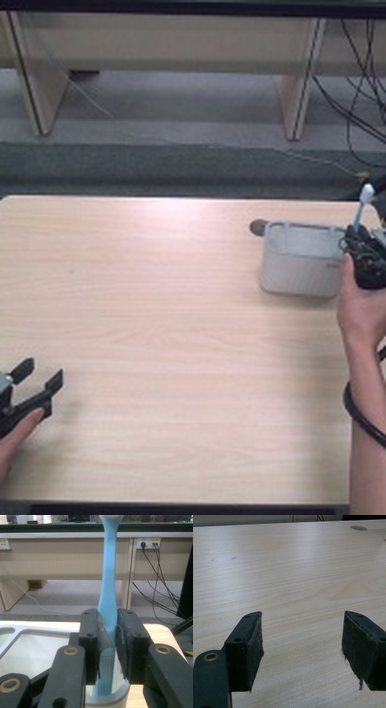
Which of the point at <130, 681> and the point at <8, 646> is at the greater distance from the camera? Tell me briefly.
The point at <8, 646> is the farther one.
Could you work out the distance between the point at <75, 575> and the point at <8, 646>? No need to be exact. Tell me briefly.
Around 4 feet, point to point.
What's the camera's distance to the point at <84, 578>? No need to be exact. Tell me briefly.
Maybe 5 feet.
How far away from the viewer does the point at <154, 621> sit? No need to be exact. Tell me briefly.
5 feet from the camera.
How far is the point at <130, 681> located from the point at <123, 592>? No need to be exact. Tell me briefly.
The distance is about 5 feet.
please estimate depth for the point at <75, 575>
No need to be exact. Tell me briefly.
Its depth is about 5 feet.
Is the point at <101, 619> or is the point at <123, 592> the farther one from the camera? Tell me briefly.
The more distant is the point at <123, 592>.
